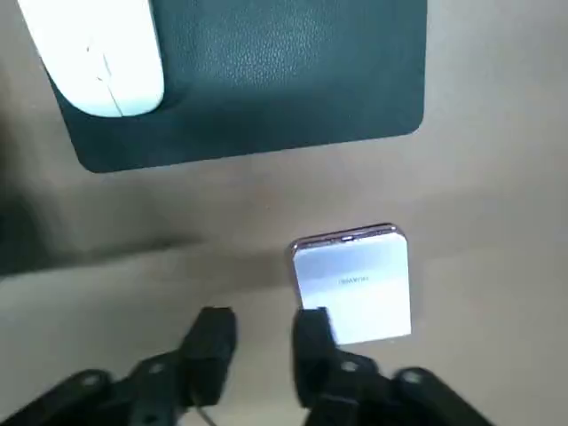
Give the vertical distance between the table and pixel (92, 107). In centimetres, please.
1.6 cm
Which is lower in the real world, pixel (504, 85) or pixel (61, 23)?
pixel (504, 85)
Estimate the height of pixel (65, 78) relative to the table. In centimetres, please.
2.0 cm
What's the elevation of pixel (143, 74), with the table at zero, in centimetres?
2.1 cm
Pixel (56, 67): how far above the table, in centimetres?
2.1 cm
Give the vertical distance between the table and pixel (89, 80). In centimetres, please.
2.0 cm
